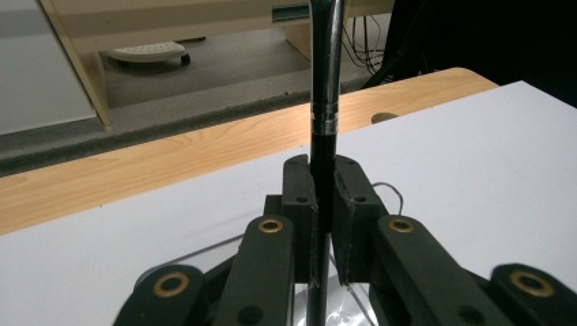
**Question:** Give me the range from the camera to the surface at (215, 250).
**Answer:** 0.8 feet.

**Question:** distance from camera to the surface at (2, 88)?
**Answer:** 3.3 feet.

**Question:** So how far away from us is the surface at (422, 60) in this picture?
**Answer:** 4.4 feet.

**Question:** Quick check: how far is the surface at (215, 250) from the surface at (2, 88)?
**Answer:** 4.0 feet.

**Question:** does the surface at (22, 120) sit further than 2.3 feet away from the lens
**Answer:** Yep.

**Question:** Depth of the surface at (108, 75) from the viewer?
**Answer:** 5.2 feet.

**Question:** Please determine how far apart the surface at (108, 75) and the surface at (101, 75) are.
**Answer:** 0.5 feet.

